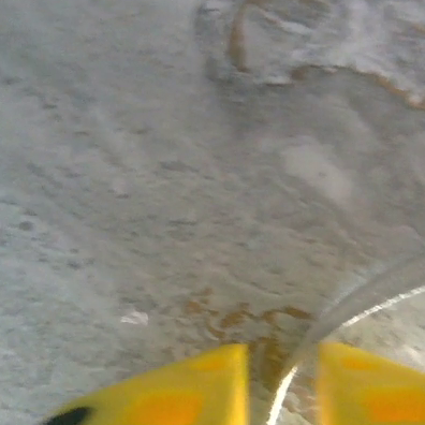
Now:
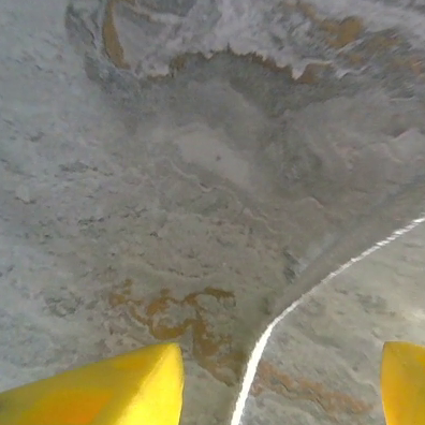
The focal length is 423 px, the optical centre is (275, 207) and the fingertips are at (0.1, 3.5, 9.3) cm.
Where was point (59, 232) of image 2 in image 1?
[147, 230]
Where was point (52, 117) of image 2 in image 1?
[162, 112]
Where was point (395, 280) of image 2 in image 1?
out of view
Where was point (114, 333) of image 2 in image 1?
[183, 342]
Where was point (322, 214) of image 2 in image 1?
[418, 244]
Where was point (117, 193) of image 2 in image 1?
[213, 198]
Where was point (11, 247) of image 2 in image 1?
[95, 240]
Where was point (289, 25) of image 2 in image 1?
[417, 49]
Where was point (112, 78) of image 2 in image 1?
[231, 81]
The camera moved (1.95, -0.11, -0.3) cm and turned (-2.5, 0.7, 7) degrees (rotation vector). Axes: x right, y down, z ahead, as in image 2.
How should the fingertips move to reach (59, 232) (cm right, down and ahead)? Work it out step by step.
In image 1: (147, 230)
Lens distortion: small
Corrected for the turn = (147, 230) rotated by (2.5, -0.7, -7) degrees = (144, 227)
Disparity in x = 144 − 59 = 85 px
Pixels from centre = 144 − 275 = -131 px
Depth = (focal length × move right − pixels from centre × move ahead) ÷ disparity = (423 × 1.95 − (-131) × (-0.3)) ÷ 85 = (824.85 − 39.3) ÷ 85 = 785.55 ÷ 85 = 9.2 cm
Right of the camera = (x − centre x) × depth ÷ focal length = (59 − 275) × 9.2 ÷ 423 = -4.7 cm
Down from the camera = (y − centre y) × depth ÷ focal length = (232 − 207) × 9.2 ÷ 423 = 0.5 cm
Offset = (right, down, depth) − fingertips = (-4.7, 0.5, 9.2) − (0.1, 3.5, 9.3) = (-4.8, -3.0, -0.1) cm
Between the fingers? no
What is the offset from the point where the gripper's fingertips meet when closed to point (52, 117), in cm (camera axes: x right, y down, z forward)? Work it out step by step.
In image 1: (162, 112)
Lens distortion: small
Corrected for the turn = (162, 112) rotated by (2.5, -0.7, -7) degrees = (143, 107)
Disparity in x = 143 − 52 = 91 px
Pixels from centre = 143 − 275 = -132 px
Depth = (focal length × move right − pixels from centre × move ahead) ÷ disparity = (423 × 1.95 − (-132) × (-0.3)) ÷ 91 = (824.85 − 39.6) ÷ 91 = 785.25 ÷ 91 = 8.6 cm
Right of the camera = (x − centre x) × depth ÷ focal length = (52 − 275) × 8.6 ÷ 423 = -4.5 cm
Down from the camera = (y − centre y) × depth ÷ focal length = (117 − 207) × 8.6 ÷ 423 = -1.8 cm
Offset = (right, down, depth) − fingertips = (-4.5, -1.8, 8.6) − (0.1, 3.5, 9.3) = (-4.6, -5.3, -0.7) cm
Between the fingers? no
